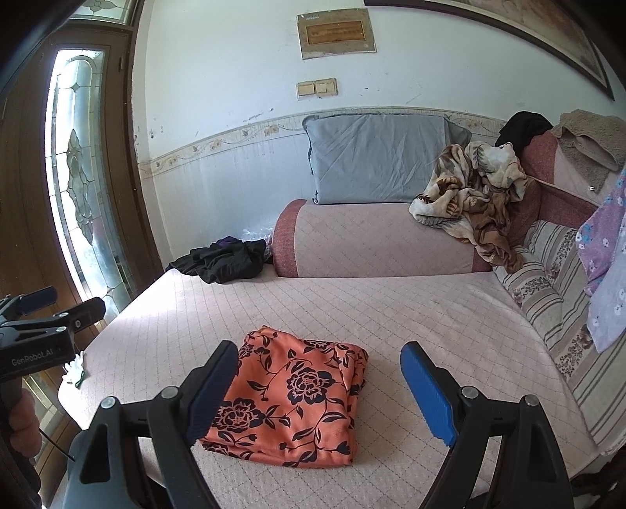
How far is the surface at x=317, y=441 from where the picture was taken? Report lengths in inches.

9.9in

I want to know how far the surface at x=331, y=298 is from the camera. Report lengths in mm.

662mm

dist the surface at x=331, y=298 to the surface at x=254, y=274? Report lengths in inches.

11.5in

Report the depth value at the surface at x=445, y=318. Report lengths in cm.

51.5cm

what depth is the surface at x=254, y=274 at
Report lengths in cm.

79.5cm

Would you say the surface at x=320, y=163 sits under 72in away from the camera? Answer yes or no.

yes

